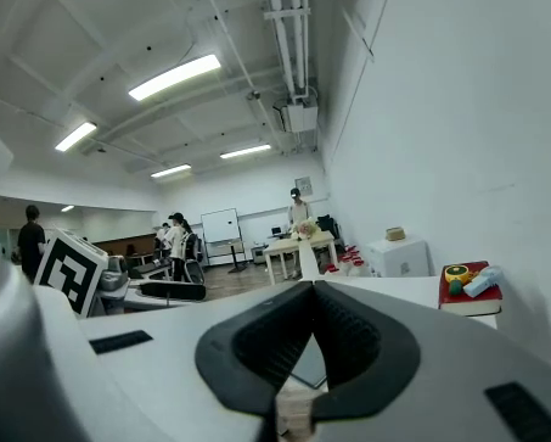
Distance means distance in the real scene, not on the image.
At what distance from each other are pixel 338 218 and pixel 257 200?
2627 millimetres

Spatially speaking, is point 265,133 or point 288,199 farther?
point 288,199

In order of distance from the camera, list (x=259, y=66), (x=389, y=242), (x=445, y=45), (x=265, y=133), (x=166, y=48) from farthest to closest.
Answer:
(x=265, y=133) > (x=259, y=66) > (x=166, y=48) > (x=389, y=242) > (x=445, y=45)

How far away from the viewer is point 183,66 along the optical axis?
5.025ft

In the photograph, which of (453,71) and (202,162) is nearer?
(453,71)

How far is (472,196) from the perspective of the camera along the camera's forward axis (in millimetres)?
459

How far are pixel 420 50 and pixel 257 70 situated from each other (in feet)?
9.380

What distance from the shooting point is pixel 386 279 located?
2.480ft

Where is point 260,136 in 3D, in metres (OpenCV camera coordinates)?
(-0.457, -2.259, 4.731)

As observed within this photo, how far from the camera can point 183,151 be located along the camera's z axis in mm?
4961

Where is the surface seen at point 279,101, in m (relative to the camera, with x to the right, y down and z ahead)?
(-0.005, -2.055, 2.809)

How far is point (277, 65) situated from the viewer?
243.1 centimetres

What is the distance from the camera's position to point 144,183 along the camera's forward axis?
5785mm

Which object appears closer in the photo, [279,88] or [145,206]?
[279,88]

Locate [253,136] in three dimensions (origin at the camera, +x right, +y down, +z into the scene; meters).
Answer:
(-0.650, -2.229, 4.683)

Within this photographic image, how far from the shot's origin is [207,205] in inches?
237.62

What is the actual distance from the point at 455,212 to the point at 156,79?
114.93 inches

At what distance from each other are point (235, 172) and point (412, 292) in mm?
5867

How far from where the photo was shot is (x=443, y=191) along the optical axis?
0.635 meters

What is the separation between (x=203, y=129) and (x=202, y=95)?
49.26 inches

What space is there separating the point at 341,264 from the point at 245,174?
14.855 feet

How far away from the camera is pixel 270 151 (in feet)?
17.794

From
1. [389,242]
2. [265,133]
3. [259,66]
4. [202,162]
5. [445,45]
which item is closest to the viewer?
[445,45]
